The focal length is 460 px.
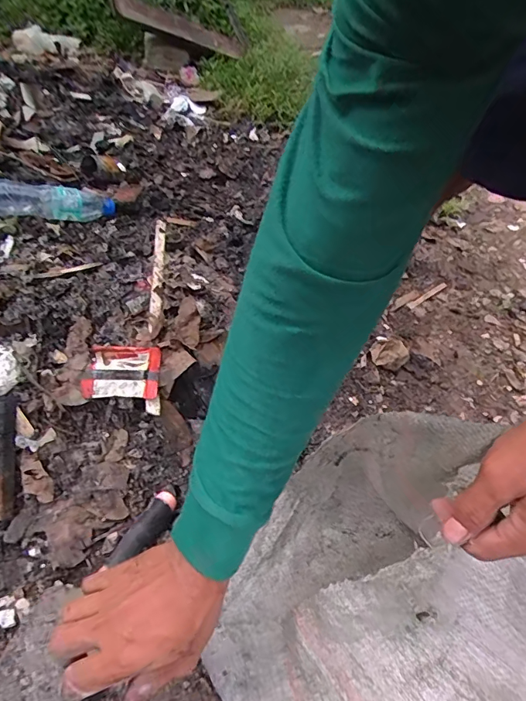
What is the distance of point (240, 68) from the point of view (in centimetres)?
178.6

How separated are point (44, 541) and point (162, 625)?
0.945ft

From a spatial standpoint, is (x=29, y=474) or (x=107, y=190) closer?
(x=29, y=474)

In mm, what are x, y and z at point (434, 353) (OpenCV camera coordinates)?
(313, 6, 833)

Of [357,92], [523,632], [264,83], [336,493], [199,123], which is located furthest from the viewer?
[264,83]

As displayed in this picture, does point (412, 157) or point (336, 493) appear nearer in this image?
point (412, 157)

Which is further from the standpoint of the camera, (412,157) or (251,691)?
(251,691)

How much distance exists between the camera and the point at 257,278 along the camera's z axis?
0.307m

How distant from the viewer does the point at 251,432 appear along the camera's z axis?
1.116ft

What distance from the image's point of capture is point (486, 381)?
798 mm

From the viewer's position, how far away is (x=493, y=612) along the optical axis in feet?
1.413

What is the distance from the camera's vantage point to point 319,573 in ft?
1.808

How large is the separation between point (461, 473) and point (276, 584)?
0.292m

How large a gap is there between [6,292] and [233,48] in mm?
1710

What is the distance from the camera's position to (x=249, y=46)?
1964mm

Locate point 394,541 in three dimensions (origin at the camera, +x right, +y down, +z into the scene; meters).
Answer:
(0.156, 0.227, 0.541)

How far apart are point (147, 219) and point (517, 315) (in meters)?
0.829

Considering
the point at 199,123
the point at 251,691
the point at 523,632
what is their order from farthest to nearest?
1. the point at 199,123
2. the point at 251,691
3. the point at 523,632

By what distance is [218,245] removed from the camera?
965mm

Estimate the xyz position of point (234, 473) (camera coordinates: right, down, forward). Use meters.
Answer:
(-0.022, 0.094, 0.348)

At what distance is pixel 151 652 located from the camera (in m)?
0.349

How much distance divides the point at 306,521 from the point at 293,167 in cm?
44.1

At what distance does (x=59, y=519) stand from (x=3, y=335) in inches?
11.42
